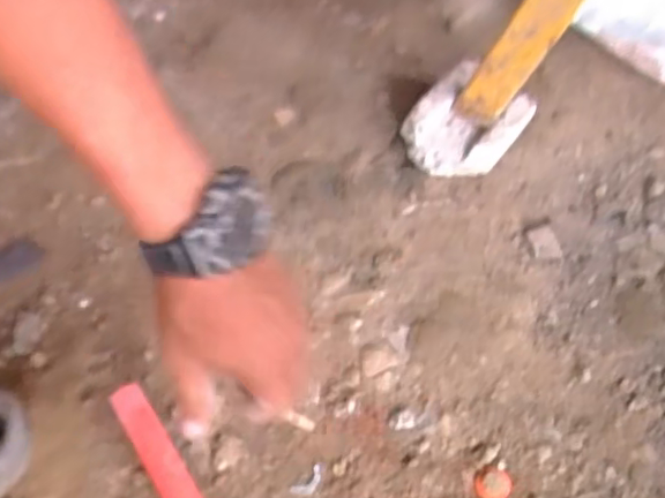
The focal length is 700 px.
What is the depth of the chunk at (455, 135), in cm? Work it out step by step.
Opposite edges: (479, 63), (406, 154)
Actual size ~ 13.0 cm
Size in the image = sqrt((479 - 406)**2 + (154 - 63)**2) = 117 px
Depth = focal length * actual size / size in the image = 700 * 13.0 / 117 = 77.8 cm
